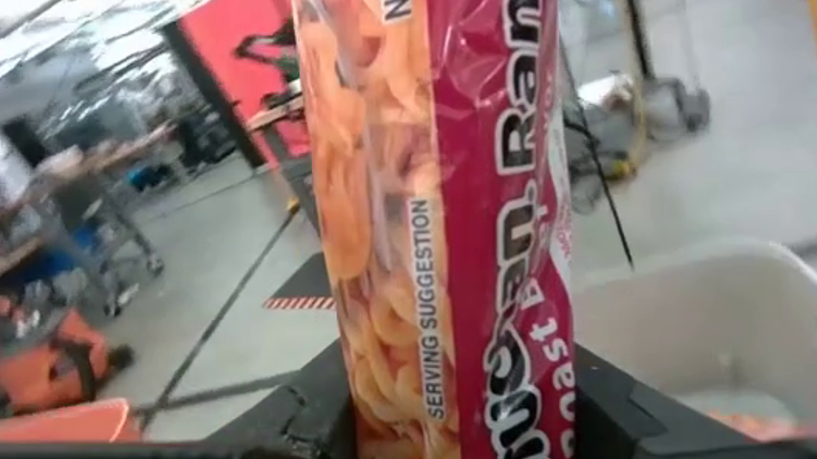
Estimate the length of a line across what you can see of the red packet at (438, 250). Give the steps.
Physical span ≈ 3.4 cm
Endpoints: (325, 256), (569, 245)
Span in pixels = √((569 − 325)² + (256 − 245)²) = 244 px
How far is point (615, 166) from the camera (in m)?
2.18
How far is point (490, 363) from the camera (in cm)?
6.5
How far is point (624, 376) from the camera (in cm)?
7.7
